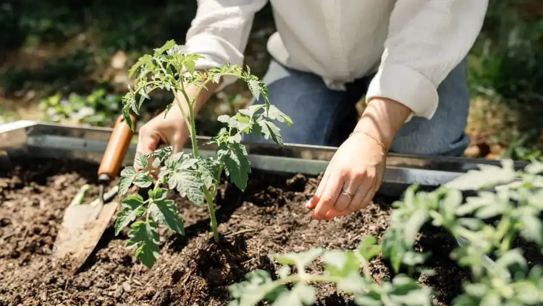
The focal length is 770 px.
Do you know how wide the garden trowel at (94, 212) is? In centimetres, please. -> Around 6.7 centimetres.
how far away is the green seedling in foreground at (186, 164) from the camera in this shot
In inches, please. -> Around 39.0 inches.
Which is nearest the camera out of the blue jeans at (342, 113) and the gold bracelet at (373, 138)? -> The gold bracelet.
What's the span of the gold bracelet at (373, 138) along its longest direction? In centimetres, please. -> Around 5.8 centimetres.
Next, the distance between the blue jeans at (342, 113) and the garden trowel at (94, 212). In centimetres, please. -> Around 52.1 centimetres.
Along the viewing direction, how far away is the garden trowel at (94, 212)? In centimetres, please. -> Around 126.3 centimetres.
